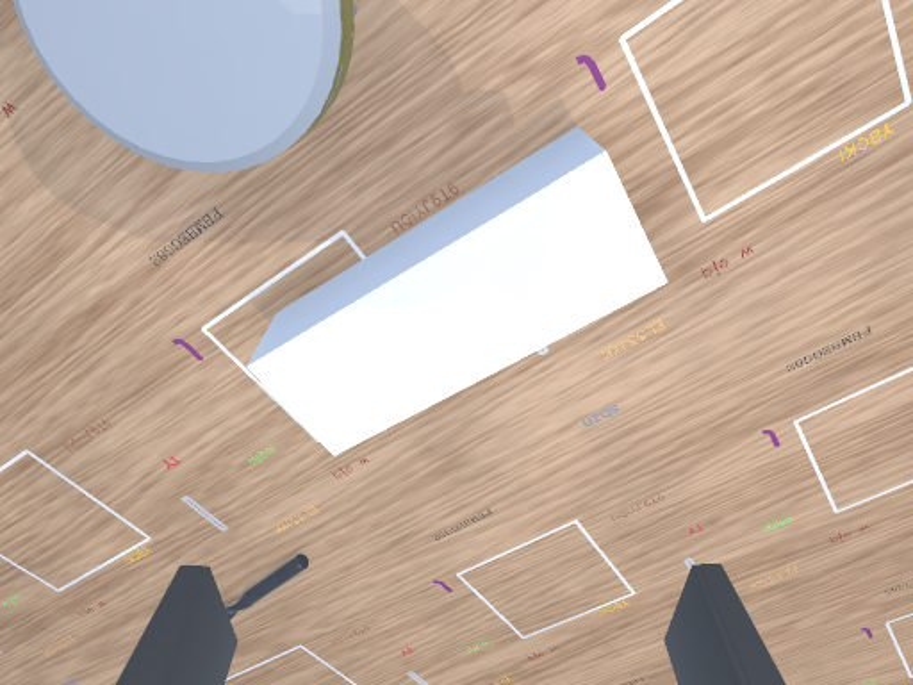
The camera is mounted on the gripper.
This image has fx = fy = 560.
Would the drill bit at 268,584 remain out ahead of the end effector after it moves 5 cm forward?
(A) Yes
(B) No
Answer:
A
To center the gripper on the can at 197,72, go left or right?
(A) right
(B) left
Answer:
B
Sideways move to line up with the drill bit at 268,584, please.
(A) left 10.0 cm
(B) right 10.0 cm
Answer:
A
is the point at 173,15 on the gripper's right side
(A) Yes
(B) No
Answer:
B
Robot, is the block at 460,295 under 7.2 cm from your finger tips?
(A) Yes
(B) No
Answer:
B
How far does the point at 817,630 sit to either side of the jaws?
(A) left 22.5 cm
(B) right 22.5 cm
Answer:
B
